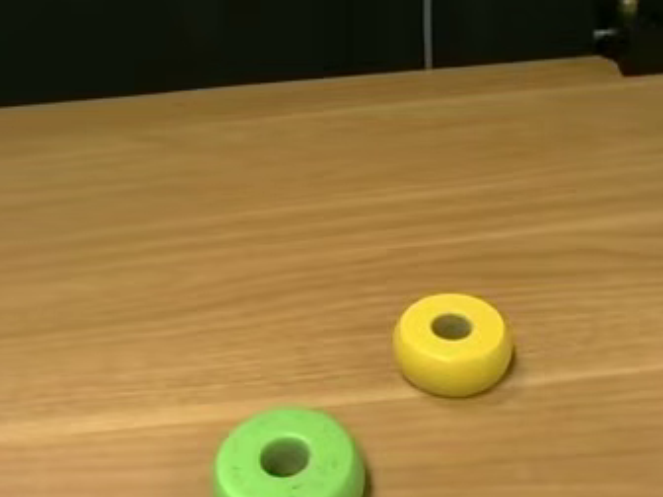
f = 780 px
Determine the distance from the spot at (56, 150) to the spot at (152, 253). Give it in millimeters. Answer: 163 mm.
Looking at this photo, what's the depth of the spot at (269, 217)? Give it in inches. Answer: 17.1 in.
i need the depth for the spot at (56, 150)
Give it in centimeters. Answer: 52.7 cm.
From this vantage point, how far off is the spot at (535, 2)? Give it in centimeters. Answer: 68.1 cm.
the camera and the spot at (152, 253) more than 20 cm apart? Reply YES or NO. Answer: YES.
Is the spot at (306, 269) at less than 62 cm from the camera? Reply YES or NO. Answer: YES.
